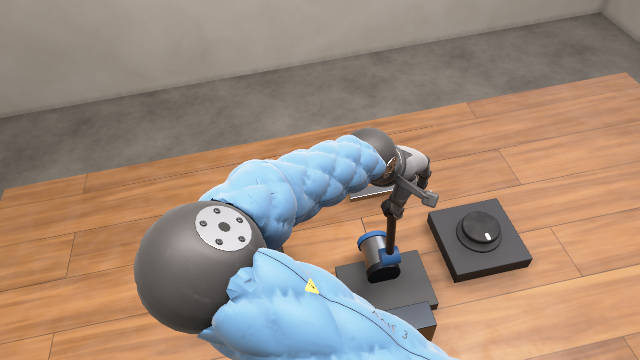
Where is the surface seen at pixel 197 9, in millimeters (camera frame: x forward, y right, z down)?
(2517, -712, -991)

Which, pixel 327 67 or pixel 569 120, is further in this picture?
pixel 327 67

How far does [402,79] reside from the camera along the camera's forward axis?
9.026ft

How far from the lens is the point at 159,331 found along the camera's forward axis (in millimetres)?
969

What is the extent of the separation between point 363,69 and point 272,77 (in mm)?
603

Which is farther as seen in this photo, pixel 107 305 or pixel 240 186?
pixel 107 305

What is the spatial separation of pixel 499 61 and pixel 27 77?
115.84 inches

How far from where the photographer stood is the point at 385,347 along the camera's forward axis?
0.943ft

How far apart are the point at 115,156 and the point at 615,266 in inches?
94.31

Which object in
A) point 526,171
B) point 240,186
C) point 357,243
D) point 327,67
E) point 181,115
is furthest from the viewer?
point 327,67

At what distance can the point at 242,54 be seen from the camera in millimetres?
2788

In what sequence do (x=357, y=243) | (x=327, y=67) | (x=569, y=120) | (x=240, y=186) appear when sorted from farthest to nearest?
(x=327, y=67) > (x=569, y=120) > (x=357, y=243) > (x=240, y=186)

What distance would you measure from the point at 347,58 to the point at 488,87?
931 millimetres

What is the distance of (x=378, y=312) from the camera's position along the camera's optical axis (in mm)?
313

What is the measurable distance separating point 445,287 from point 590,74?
2.332 meters

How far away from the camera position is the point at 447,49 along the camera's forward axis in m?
2.928

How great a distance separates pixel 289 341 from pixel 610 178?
1.193m

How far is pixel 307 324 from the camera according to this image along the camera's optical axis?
0.899ft

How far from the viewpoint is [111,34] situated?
2.527m

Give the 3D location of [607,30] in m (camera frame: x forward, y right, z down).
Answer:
(2.939, 1.952, -1.015)

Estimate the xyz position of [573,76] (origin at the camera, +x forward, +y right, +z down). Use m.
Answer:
(2.651, 1.552, -0.634)

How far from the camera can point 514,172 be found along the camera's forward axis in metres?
1.193
